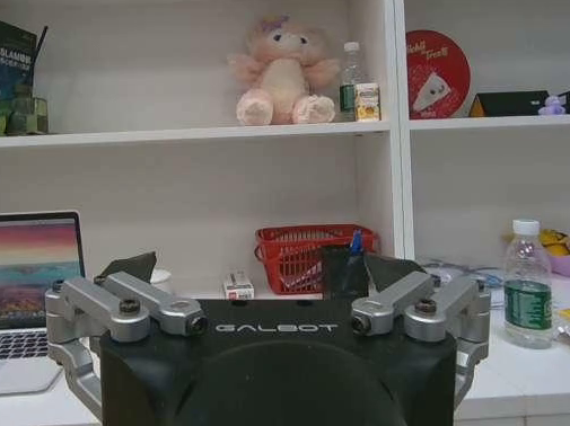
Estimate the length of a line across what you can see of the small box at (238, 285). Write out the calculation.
Actual size ≈ 5.9 cm
Edges: (224, 285), (252, 285)
Size in pixels = 252 - 224 = 28 px
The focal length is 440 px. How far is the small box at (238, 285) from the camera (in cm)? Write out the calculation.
Depth = focal length × actual size / size in pixels = 440 × 5.9 / 28 = 92.7 cm
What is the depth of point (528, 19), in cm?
108.8
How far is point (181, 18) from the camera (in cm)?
106.1
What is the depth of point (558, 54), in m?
1.092
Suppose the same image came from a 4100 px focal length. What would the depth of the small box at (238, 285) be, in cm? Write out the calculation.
Depth = focal length × actual size / size in pixels = 4100 × 5.9 / 28 = 863.9 cm
